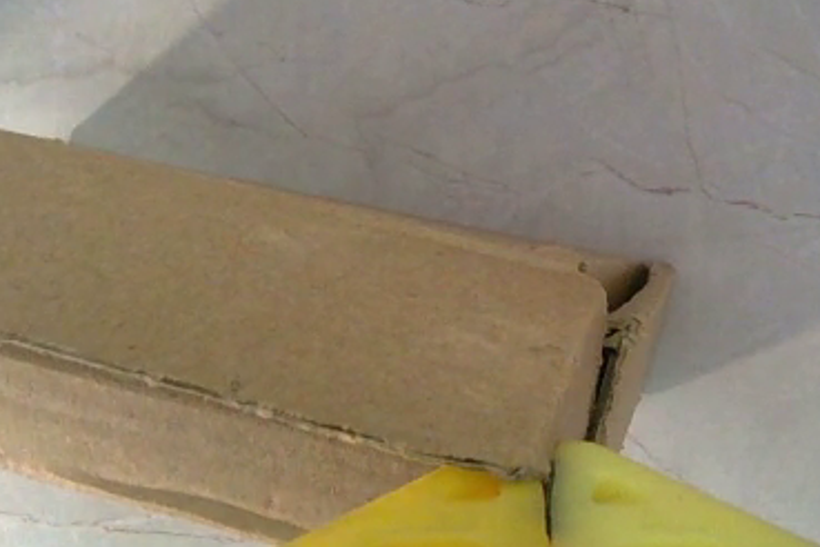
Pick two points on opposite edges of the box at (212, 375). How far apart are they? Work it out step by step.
Actual size ≈ 4.3 cm
Edges: (184, 513), (251, 186)
Size in the image = √((251 − 184)² + (513 − 186)²) = 334 px
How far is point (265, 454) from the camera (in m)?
0.094
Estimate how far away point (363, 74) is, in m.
0.268
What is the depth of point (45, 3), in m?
0.292
